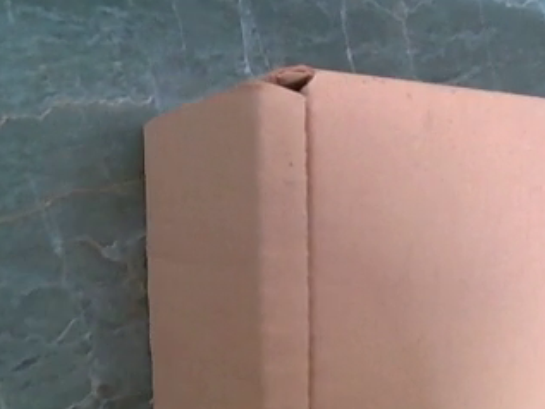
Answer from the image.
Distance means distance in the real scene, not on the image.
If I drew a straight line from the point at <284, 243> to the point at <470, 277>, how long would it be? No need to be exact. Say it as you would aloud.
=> Three centimetres
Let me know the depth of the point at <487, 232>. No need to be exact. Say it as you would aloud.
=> Nine centimetres
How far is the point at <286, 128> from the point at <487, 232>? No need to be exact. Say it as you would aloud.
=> Three centimetres
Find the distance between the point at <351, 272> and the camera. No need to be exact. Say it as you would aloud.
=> Eight centimetres
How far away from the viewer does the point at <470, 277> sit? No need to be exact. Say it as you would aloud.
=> Nine centimetres
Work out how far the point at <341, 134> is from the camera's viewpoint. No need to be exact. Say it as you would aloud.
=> Eight centimetres
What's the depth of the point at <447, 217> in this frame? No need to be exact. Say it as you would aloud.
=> Nine centimetres
